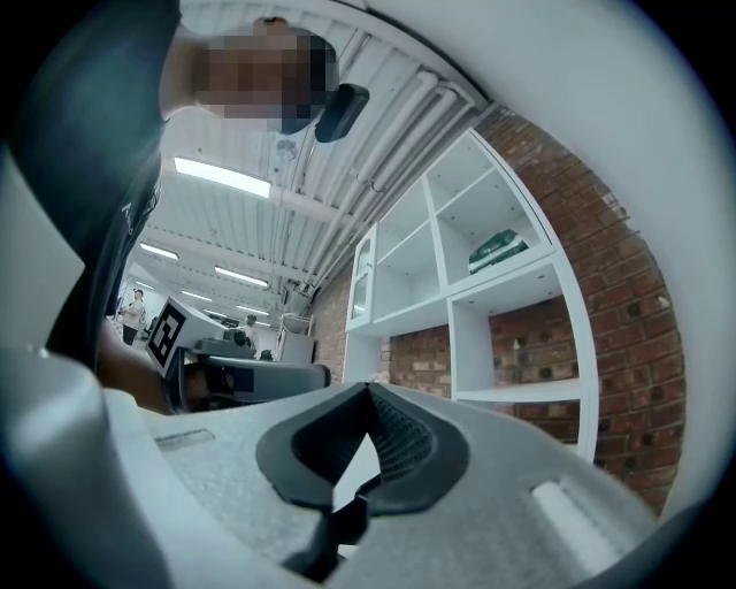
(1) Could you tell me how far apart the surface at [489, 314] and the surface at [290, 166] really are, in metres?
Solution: 2.231 m
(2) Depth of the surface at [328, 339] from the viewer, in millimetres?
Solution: 2437 mm
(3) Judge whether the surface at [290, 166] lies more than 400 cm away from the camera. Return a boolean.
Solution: false
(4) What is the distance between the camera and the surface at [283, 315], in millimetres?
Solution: 3428 mm
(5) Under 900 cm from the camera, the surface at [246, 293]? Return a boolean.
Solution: true
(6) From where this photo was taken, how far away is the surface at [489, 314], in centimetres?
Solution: 52.5 cm
